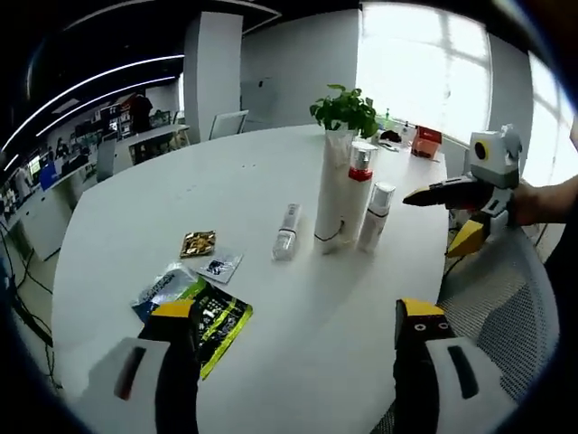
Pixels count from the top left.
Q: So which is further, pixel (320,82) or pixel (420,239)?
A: pixel (320,82)
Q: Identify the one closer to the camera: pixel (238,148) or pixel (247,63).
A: pixel (238,148)
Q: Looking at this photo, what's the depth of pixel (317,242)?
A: approximately 0.30 metres
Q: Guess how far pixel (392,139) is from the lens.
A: approximately 1.29 metres
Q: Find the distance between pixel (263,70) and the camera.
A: approximately 2.64 metres
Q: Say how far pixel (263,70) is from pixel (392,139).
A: approximately 2.75 metres
